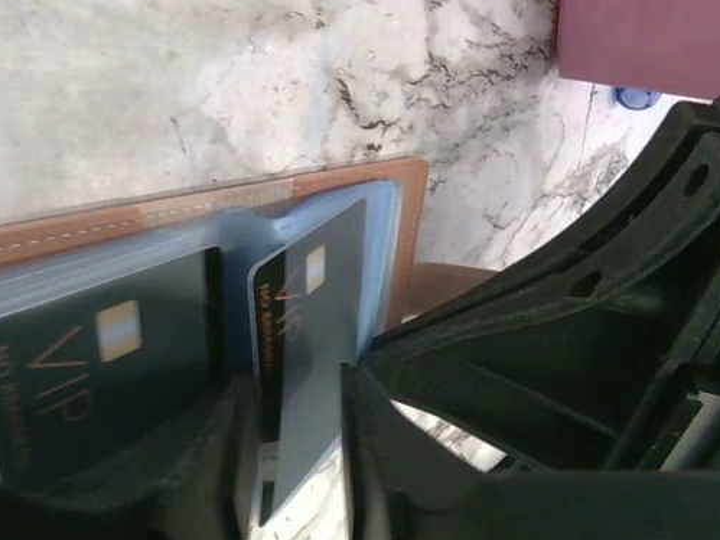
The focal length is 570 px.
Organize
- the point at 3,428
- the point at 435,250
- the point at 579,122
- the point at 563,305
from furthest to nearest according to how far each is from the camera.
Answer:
the point at 579,122, the point at 435,250, the point at 563,305, the point at 3,428

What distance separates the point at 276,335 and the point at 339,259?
3.1 cm

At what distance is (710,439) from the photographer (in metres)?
0.138

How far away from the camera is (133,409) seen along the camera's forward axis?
112 mm

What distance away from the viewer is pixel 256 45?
125 mm

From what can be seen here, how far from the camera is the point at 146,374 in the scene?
4.45 inches

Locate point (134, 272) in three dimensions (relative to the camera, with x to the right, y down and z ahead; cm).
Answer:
(-4.3, 0.0, 10.5)

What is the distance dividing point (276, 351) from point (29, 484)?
6.0cm

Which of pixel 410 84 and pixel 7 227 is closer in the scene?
pixel 7 227

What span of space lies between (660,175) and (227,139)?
0.106 meters

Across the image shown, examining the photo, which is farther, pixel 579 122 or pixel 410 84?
pixel 579 122

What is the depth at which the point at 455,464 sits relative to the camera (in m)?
0.082

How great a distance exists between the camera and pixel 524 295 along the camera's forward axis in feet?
0.522

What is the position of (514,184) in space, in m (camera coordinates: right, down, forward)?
(0.067, -0.037, 0.255)

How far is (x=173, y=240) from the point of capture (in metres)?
0.114

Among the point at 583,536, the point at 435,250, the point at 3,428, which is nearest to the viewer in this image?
the point at 583,536

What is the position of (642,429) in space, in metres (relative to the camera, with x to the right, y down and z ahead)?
(0.073, 0.041, 0.148)

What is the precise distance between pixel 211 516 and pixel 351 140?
109 mm

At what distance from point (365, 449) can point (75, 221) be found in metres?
0.068

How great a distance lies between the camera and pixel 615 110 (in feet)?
1.057

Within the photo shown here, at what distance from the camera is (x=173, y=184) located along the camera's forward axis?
120mm

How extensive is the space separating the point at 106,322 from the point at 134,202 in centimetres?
2.6

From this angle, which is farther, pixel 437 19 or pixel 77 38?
pixel 437 19
